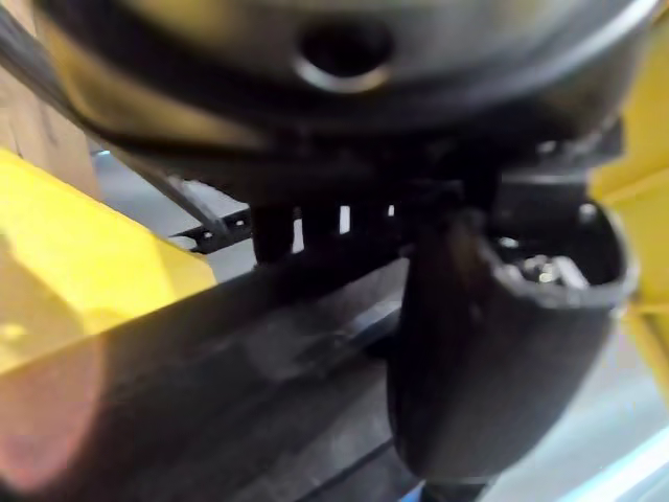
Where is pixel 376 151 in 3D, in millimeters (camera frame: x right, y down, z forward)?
(4, -17, 45)

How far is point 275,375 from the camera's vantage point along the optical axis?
0.252 ft

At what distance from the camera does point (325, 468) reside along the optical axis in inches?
3.05

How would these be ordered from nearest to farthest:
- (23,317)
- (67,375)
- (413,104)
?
(413,104), (67,375), (23,317)

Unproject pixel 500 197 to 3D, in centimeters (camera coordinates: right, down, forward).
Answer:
(2.1, -1.0, 4.5)

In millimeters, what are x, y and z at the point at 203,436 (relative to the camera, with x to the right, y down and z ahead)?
(-34, 38, 72)

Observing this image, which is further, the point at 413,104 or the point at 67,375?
the point at 67,375

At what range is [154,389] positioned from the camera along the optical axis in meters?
0.069

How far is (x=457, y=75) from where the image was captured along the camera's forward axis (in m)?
0.039

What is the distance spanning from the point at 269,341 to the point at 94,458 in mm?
42

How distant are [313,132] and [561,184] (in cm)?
3.6

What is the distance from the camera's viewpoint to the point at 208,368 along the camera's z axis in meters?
0.072

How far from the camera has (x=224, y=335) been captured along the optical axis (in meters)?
0.073

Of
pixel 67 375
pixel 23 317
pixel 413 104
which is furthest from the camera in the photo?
pixel 23 317

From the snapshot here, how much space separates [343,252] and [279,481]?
0.059 meters

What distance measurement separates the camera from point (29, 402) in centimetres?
6.2

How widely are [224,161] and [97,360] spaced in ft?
0.172

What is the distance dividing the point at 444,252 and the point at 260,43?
0.038 metres

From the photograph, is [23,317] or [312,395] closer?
[312,395]

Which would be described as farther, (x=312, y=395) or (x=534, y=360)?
(x=312, y=395)

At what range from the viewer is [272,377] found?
7.7 centimetres

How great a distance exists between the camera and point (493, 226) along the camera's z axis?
0.047 meters

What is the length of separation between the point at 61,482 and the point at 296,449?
4.9 centimetres
